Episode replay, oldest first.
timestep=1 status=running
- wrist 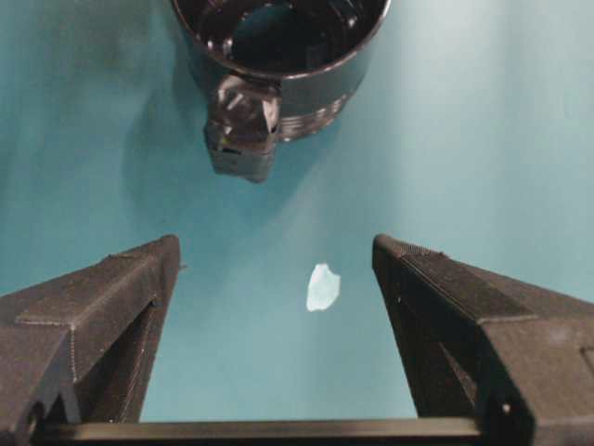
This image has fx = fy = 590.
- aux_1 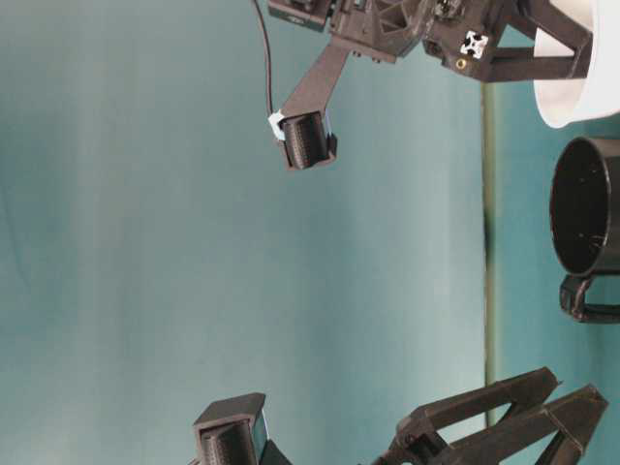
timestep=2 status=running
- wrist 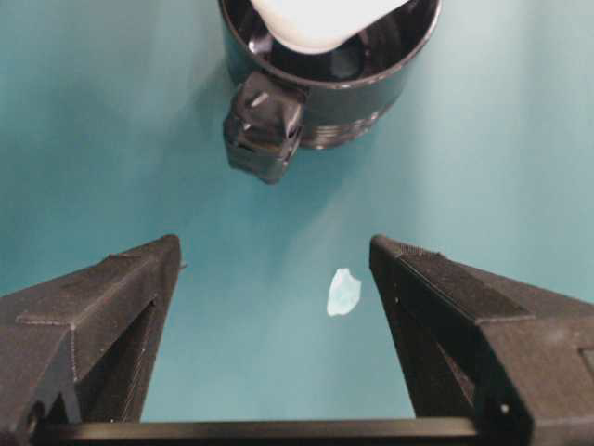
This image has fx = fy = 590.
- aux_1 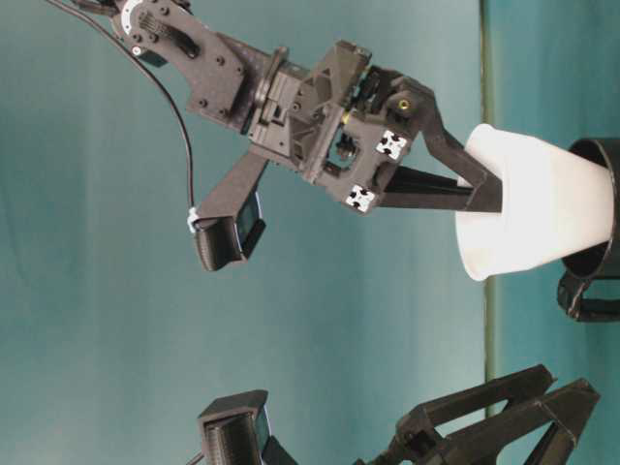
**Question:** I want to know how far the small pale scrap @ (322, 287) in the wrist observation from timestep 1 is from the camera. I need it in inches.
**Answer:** Looks like 9.2 inches.

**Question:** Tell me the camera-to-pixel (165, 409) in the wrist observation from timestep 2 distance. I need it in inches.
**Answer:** Its depth is about 8.8 inches.

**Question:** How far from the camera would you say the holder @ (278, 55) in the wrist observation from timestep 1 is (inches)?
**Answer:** 9.8 inches.

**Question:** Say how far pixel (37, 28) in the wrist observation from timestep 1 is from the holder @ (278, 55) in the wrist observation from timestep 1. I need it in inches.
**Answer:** Around 4.2 inches, point to point.

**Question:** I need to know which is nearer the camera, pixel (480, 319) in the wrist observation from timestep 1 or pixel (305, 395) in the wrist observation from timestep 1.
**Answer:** The nearer one is pixel (480, 319) in the wrist observation from timestep 1.

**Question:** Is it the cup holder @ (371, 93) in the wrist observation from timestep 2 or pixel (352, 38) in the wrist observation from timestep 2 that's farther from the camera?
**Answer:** Probably pixel (352, 38) in the wrist observation from timestep 2.

